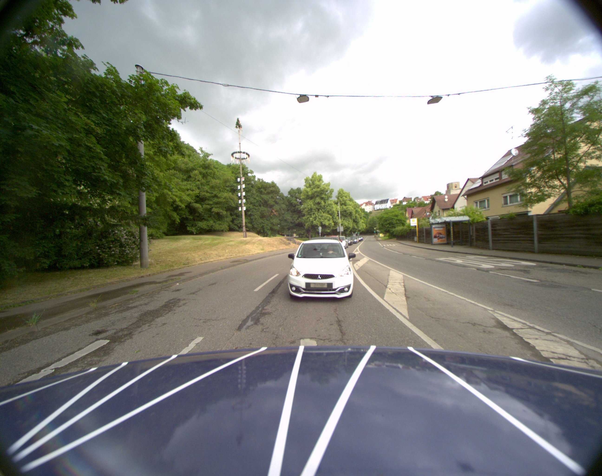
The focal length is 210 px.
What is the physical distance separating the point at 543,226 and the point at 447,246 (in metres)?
10.00

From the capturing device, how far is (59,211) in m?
6.41

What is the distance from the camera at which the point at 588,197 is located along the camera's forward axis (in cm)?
958

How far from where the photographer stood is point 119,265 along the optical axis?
10460 millimetres

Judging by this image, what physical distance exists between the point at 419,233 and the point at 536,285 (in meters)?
25.3

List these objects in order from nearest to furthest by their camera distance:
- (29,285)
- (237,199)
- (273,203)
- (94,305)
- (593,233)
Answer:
1. (94,305)
2. (29,285)
3. (593,233)
4. (237,199)
5. (273,203)

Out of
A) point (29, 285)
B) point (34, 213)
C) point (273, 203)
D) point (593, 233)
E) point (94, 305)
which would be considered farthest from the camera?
point (273, 203)

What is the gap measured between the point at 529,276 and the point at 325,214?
121 feet

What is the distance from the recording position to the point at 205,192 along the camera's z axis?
35789mm

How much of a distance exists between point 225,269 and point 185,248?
9.57 metres

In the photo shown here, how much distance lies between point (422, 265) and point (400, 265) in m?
1.15

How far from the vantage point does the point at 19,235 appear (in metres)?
5.81

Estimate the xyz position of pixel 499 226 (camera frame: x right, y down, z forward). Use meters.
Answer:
(12.79, -0.86, 13.69)

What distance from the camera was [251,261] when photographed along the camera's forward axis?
14521 millimetres

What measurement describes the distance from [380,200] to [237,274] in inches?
1288

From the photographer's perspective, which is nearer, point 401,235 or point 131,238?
point 131,238

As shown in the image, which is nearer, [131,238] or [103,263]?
[103,263]

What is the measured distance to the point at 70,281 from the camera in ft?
26.4

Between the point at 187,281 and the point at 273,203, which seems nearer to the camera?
the point at 187,281

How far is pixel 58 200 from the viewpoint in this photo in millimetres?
4941

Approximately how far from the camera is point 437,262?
12.2 meters

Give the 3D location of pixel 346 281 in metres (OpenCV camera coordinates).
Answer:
(1.06, 0.99, 5.06)

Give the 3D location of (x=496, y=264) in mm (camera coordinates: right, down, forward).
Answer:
(9318, 1173, 10153)
